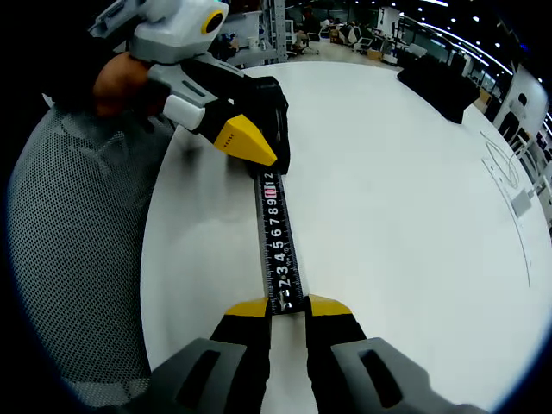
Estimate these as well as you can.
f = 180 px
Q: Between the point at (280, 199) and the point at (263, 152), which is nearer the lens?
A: The point at (263, 152), it seems.
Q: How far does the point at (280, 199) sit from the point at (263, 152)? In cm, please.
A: It's about 4.3 cm.
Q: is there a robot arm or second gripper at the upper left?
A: Yes, a white and black one with yellow parts is at the upper left.
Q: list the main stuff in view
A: Grippers, black numbered strip, white table, grey mesh, cable, office chairs, ceiling lights
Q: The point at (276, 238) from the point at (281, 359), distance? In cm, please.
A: Straight line: 9.5 cm.
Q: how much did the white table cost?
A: Can't tell from a photo.
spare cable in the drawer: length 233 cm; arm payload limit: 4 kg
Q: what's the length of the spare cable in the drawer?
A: The spare cable is 233 cm long.
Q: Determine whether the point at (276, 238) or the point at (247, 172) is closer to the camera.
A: The point at (276, 238) is closer to the camera.
